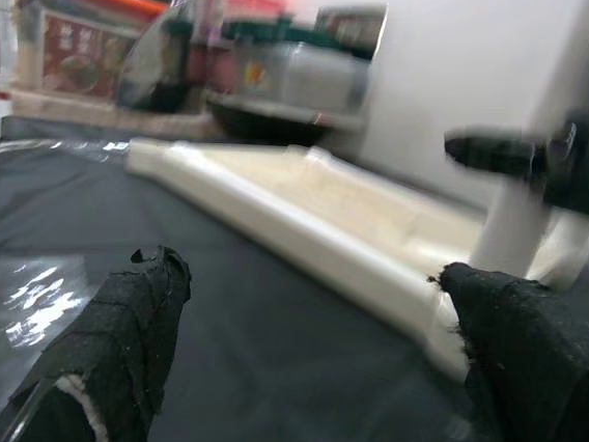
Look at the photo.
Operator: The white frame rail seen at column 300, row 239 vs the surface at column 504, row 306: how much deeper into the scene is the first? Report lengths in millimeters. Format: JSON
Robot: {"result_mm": 318}
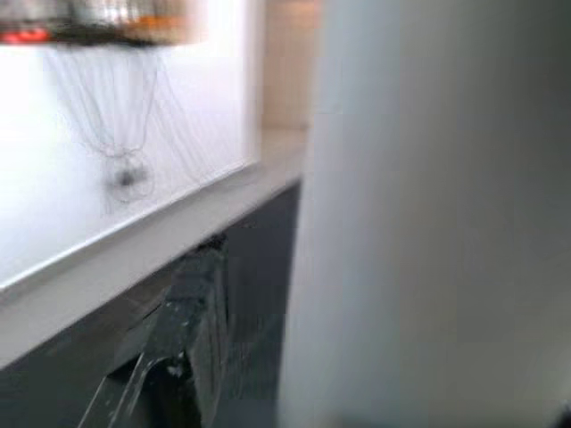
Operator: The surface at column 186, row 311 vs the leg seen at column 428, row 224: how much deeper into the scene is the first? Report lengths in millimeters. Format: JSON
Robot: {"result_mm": 21}
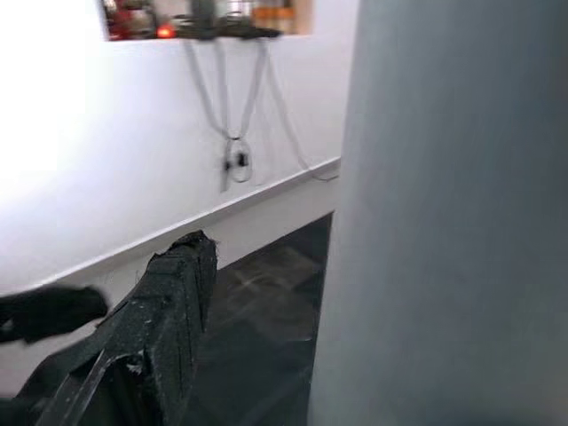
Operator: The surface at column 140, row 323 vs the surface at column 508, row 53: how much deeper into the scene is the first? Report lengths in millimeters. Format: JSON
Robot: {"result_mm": 25}
